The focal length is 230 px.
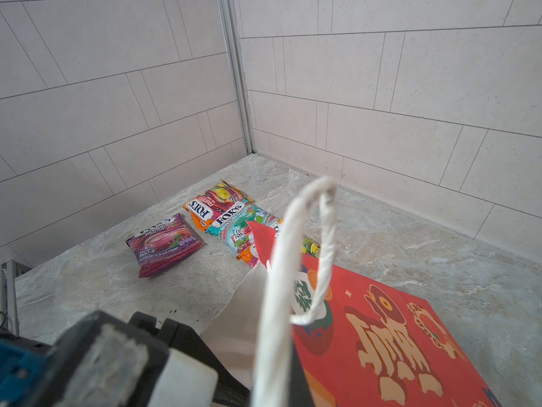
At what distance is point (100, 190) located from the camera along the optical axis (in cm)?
63.9

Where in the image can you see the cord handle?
[296,253]

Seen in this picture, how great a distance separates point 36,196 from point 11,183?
4.4 cm

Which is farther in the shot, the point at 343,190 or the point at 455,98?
the point at 343,190

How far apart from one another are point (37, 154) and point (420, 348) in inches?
30.35

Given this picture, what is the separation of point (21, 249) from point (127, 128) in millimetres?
373

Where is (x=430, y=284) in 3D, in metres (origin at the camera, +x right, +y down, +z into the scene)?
(0.284, 0.135, 0.387)

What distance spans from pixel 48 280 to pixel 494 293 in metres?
0.867

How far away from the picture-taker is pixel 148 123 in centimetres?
66.7

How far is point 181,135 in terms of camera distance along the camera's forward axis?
29.07 inches

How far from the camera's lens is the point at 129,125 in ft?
2.097

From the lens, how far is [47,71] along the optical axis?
1.689 feet

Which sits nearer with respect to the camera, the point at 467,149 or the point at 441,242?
the point at 467,149

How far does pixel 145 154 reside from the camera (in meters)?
0.687

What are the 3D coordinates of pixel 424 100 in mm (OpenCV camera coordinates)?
(298, -185, 444)

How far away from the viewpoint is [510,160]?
0.385 m

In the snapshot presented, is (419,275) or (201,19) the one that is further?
(201,19)

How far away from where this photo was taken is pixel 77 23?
524mm
